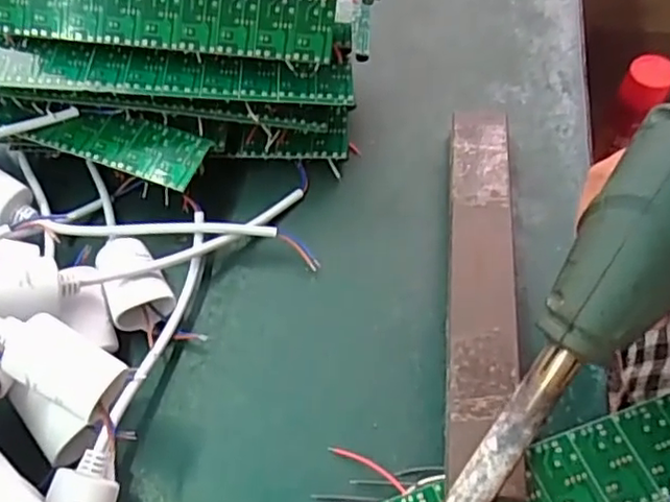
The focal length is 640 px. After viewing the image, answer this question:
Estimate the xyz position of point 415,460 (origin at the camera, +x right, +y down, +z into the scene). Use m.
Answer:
(0.035, 0.094, 0.297)

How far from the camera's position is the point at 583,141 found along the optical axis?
1.243ft

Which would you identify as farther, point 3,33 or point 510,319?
point 3,33

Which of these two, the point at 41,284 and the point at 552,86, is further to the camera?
the point at 552,86

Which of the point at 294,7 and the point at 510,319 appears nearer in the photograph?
the point at 510,319

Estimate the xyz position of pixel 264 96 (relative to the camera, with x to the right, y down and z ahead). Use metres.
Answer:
(-0.039, -0.084, 0.344)

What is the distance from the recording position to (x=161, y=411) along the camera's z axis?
315 millimetres

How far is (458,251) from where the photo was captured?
328 millimetres

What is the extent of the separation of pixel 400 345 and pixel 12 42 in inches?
10.54

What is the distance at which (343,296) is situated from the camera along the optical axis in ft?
1.121

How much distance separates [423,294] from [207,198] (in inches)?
5.63

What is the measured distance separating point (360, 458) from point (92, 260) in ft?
0.558

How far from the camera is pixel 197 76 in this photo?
34.8 centimetres

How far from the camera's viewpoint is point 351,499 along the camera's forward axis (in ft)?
0.953

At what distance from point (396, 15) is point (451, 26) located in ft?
0.122

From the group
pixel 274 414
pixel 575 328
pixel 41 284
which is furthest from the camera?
pixel 274 414

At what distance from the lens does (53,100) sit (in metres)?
0.341

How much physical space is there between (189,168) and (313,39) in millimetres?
96

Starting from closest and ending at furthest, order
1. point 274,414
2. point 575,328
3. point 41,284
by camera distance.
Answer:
1. point 575,328
2. point 41,284
3. point 274,414

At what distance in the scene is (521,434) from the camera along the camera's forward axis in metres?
0.232

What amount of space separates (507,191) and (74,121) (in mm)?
242

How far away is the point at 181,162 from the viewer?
13.54 inches

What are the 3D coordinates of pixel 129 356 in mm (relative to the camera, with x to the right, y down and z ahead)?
(-108, 55, 330)
